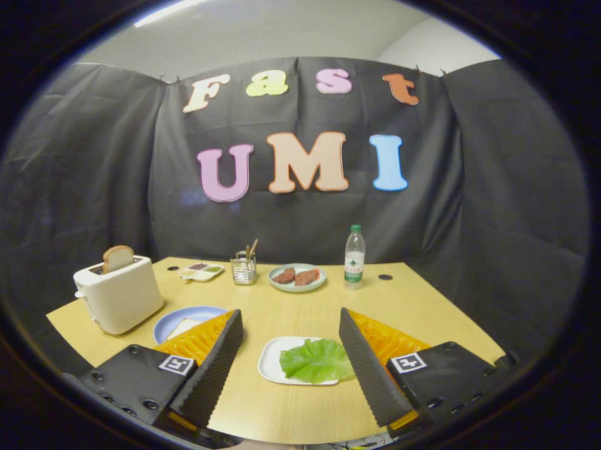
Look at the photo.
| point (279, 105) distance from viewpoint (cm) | 87.2 |
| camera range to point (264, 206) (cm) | 96.9 |
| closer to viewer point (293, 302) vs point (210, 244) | point (293, 302) |
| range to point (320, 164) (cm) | 91.5 |
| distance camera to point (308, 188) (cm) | 94.0 |
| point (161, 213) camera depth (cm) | 97.5 |
